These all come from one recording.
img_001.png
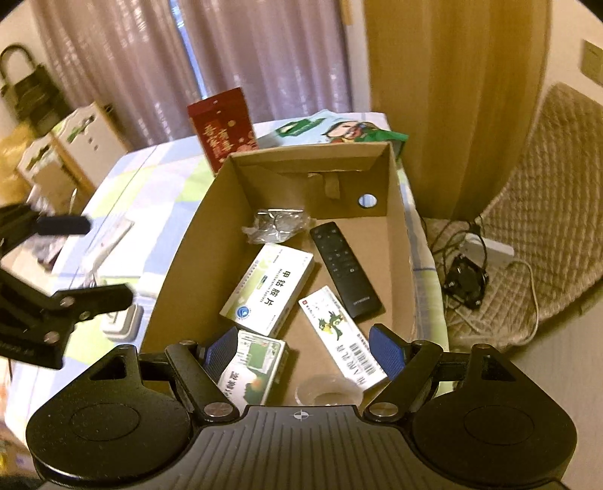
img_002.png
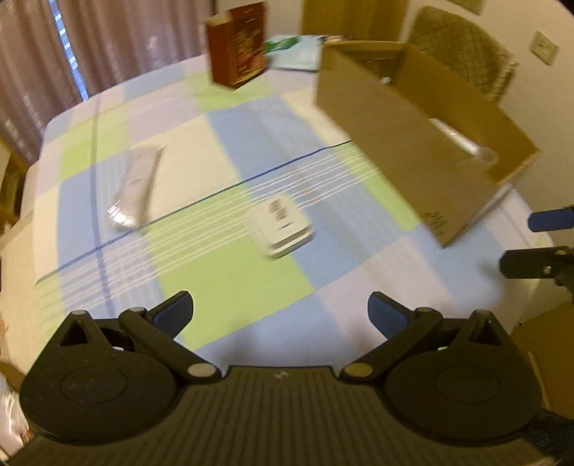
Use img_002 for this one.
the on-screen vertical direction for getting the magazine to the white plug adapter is down
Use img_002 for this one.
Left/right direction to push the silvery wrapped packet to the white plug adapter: right.
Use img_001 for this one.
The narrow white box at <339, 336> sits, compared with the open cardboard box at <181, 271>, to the right in the photo.
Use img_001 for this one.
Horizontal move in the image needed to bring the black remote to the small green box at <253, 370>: left.
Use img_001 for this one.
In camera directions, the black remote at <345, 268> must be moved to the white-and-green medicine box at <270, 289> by 0.091 m to the left, 0.023 m down and 0.010 m back.
